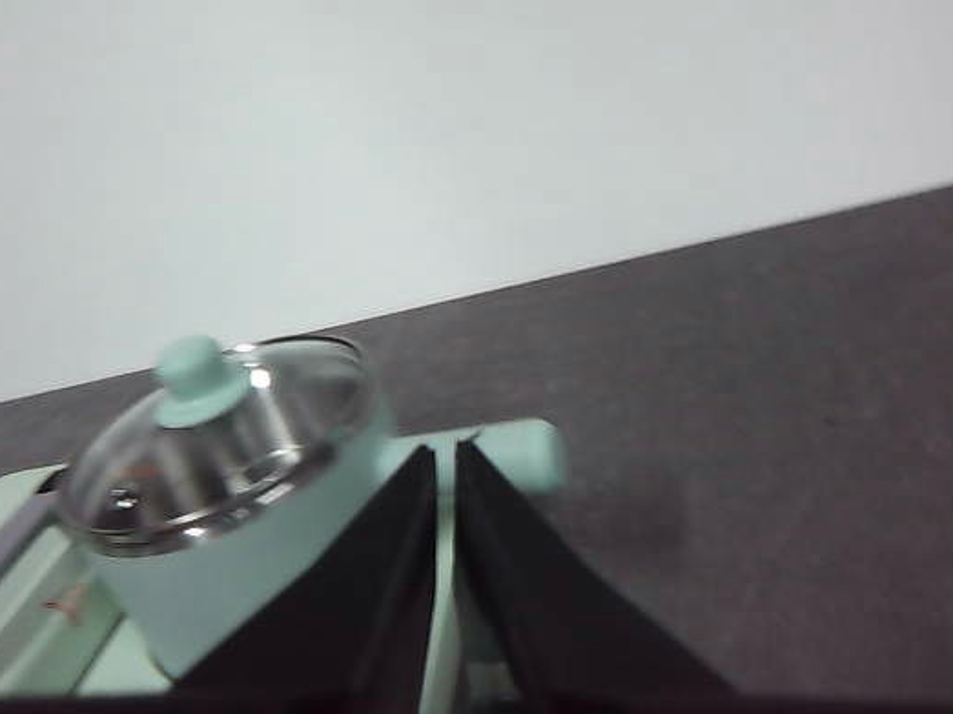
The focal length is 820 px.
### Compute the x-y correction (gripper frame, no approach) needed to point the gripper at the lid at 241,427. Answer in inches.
To center the lid at 241,427 on the tool axis, the gripper moves 3.7 in to the left and 5.4 in down.

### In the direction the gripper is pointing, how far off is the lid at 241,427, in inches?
The approach depth from the fingertips to the lid at 241,427 is about 9.2 in.

